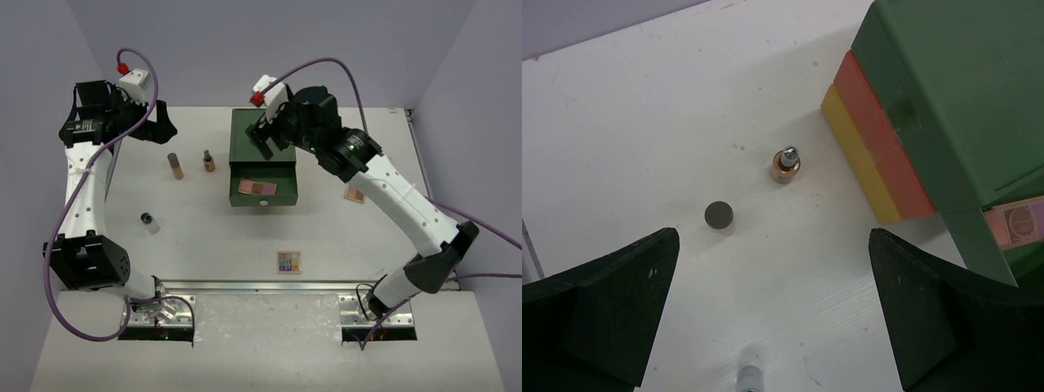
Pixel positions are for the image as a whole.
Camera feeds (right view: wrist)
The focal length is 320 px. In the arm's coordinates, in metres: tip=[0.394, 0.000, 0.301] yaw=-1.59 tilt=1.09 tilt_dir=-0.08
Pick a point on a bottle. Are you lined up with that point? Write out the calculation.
Bottle: pixel (749, 380)
Spot straight below the gripper: (758, 255)
Error right in the image ≈ -0.010 m
Error up in the image ≈ -0.148 m
Image right, in the arm's axes = (cos(yaw), sin(yaw)) = (cos(-1.59), sin(-1.59)) = (-0.019, -1.000)
Image up, in the arm's axes = (-sin(yaw), cos(yaw)) = (1.000, -0.019)
Move = error right × image right + error up × image up = -0.010 × (-0.019, -1.000) + (-0.148) × (1.000, -0.019) = (-0.148, 0.013) m
Target = tip + move = (0.394, 0.000) + (-0.148, 0.013) = (0.246, 0.013) m
Distance to move = √((-0.148)² + 0.013²) = 0.149 m
Lined up (within 0.02 m)? 0.149 ≥ 0.02, so no
